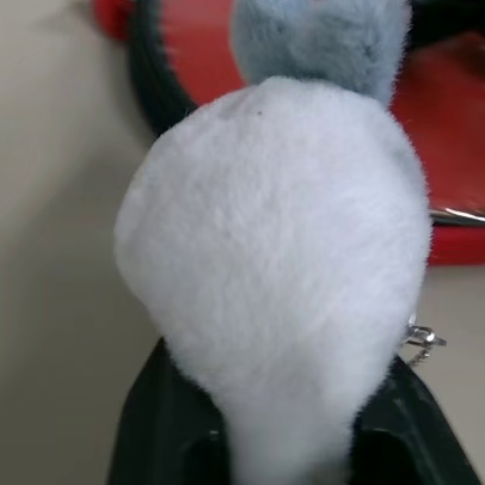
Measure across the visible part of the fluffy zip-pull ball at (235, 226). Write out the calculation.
True size ≈ 4.5 cm
Edge pixels: (129, 185), (419, 299)
Size in the image = √((419 − 129)² + (299 − 185)²) = 312 px
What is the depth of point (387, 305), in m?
0.060
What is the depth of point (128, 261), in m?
0.067
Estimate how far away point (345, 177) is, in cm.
6.2
